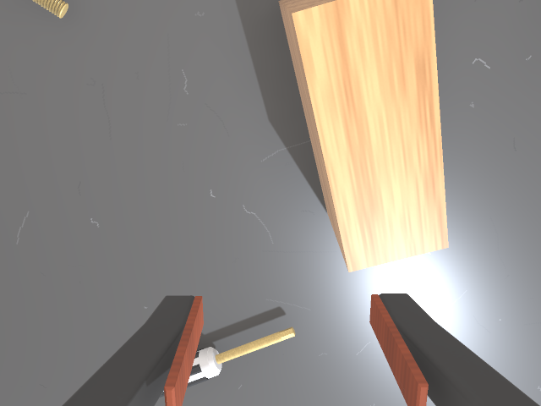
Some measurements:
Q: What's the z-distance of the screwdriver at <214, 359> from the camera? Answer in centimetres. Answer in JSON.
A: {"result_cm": 30.9}
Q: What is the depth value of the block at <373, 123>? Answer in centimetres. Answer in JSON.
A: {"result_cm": 18.1}
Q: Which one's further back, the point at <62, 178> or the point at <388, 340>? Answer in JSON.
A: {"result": "point at <62, 178>"}
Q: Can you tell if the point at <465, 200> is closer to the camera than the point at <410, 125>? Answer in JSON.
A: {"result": false}
